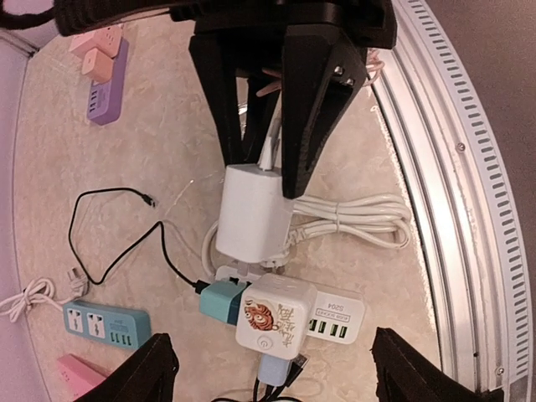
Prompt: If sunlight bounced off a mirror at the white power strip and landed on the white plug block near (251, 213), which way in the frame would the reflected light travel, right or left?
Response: left

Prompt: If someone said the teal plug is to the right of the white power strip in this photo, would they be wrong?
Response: yes

